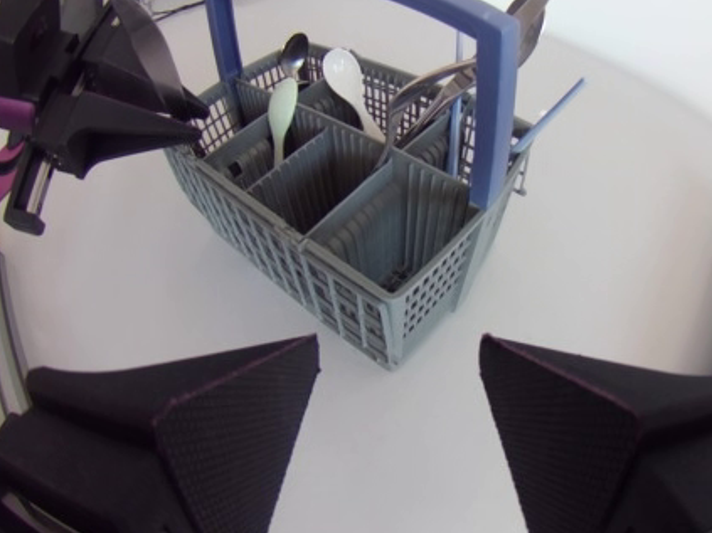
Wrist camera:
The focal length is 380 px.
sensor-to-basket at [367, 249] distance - 223 mm
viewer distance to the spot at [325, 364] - 263 mm
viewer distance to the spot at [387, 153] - 202 mm
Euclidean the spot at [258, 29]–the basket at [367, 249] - 602 mm
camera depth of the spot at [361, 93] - 267 mm
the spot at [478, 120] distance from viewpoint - 139 mm
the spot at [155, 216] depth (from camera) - 355 mm
